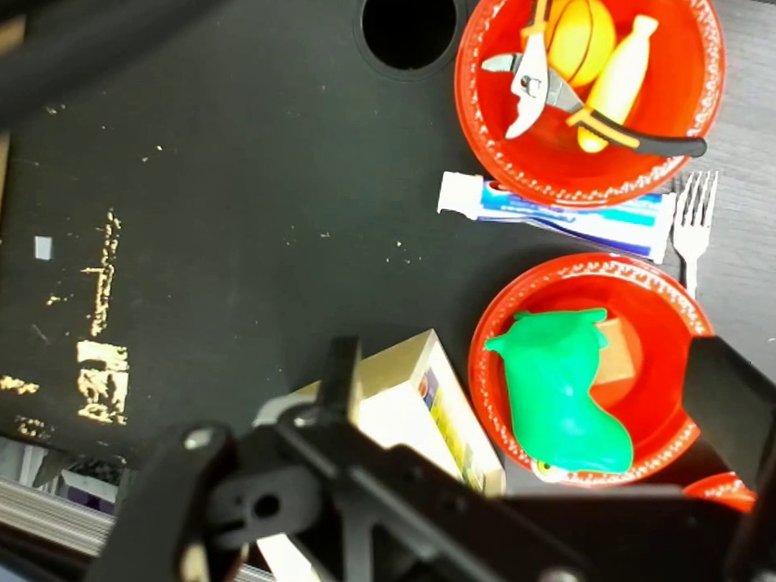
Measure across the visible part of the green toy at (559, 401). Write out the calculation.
Actual size ≈ 10.7 cm
Opposite edges: (542, 313), (573, 471)
Apparent size = √((573 − 542)² + (471 − 313)²) = 161 px
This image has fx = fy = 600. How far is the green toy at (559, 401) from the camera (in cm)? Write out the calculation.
Distance = focal length × actual size ÷ apparent size = 600 × 10.7 ÷ 161 = 39.9 cm
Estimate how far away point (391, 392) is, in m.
0.372
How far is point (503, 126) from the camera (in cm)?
42.5
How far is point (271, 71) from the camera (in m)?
0.473
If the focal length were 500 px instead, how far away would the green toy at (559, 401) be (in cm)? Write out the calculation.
Distance = focal length × actual size ÷ apparent size = 500 × 10.7 ÷ 161 = 33.2 cm
